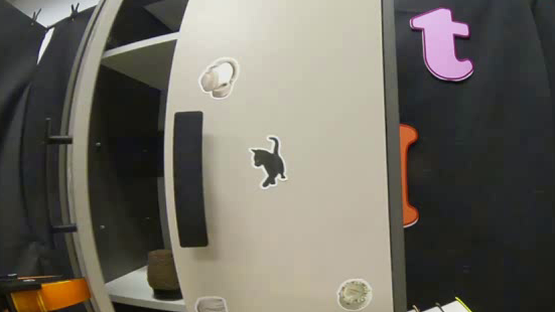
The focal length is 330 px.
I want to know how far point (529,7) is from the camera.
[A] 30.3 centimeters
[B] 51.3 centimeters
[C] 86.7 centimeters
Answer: C
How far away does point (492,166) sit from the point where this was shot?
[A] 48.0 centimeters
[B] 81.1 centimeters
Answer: B
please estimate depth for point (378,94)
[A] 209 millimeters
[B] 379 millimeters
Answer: B
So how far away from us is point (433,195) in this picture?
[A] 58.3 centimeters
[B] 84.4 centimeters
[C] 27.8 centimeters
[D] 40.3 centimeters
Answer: B
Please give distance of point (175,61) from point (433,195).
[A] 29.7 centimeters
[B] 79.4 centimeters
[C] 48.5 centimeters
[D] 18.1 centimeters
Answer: B
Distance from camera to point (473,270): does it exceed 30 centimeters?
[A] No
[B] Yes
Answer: B
